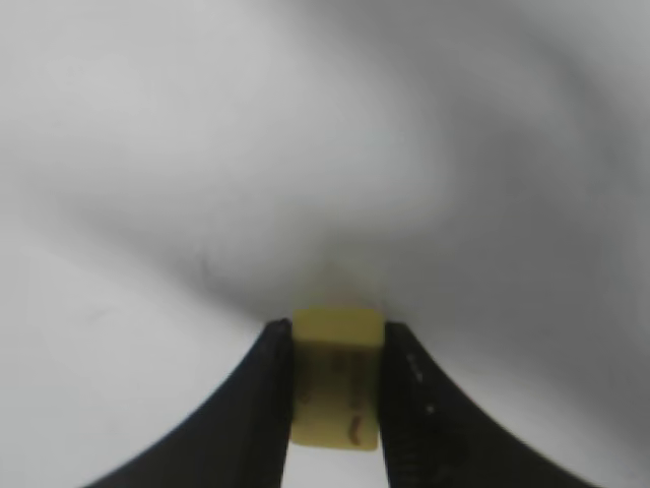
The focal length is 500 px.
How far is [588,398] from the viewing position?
14.2 centimetres

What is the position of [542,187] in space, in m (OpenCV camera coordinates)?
(0.050, -0.009, 0.115)

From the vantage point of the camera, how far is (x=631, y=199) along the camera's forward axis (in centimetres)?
11.5

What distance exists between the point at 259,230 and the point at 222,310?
2.7 centimetres

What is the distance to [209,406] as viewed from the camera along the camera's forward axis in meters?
0.082

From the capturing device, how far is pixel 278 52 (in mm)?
104

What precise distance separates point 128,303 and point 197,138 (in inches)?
2.06

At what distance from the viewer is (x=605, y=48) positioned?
10.0 centimetres

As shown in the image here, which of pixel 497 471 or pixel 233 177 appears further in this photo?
pixel 233 177

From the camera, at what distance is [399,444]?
0.095 meters

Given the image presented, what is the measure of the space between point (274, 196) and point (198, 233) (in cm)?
2.2

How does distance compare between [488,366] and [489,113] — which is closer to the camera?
[489,113]

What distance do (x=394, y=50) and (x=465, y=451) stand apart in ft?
0.246

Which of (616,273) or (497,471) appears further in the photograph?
(616,273)

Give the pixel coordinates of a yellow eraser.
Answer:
(336,377)

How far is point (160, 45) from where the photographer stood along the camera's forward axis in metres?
0.105

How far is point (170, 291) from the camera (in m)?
0.133

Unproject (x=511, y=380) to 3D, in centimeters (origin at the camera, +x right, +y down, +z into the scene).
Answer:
(5.2, 4.3, 14.1)
